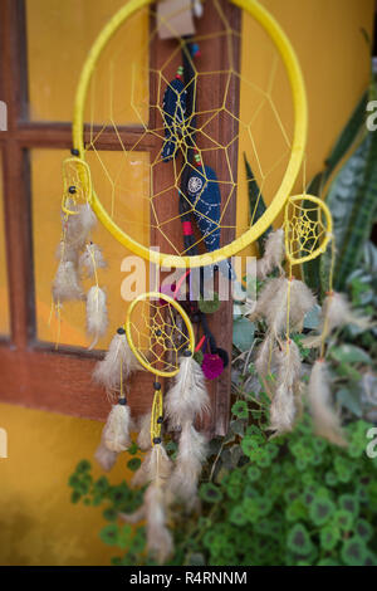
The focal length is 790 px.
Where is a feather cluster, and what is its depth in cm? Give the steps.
Position in the image: (185, 419)
Endpoints: (187, 356), (187, 506)
Size in the image = 506 - 356 = 150 px
True size ~ 13.2 cm
Depth = focal length * true size / size in the image = 790 * 13.2 / 150 = 69.5 cm
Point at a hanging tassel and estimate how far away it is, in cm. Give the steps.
Position in the image: (155, 502)
Endpoints: (153, 443), (158, 562)
Size in the image = sqrt((158 - 153)**2 + (562 - 443)**2) = 119 px
True size ~ 10.3 cm
Depth = focal length * true size / size in the image = 790 * 10.3 / 119 = 68.4 cm
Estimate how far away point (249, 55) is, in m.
0.756
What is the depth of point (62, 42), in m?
0.755
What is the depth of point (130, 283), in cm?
77.6
